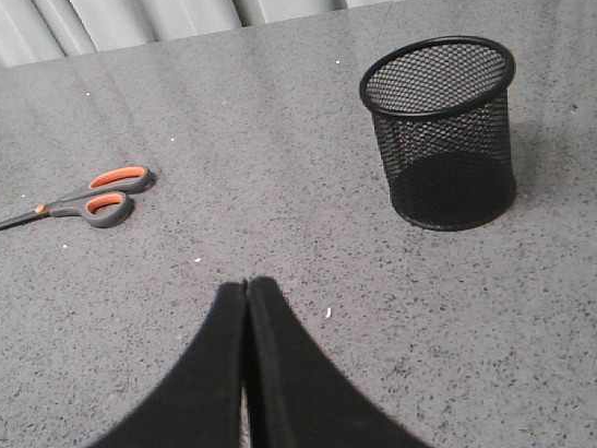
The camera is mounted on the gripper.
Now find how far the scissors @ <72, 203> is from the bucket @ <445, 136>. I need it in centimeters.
roughly 36.5 cm
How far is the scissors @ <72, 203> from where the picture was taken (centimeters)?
roughly 52.5 cm
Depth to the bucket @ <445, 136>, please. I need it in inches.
roughly 11.9 in
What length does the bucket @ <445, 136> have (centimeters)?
roughly 12.6 cm
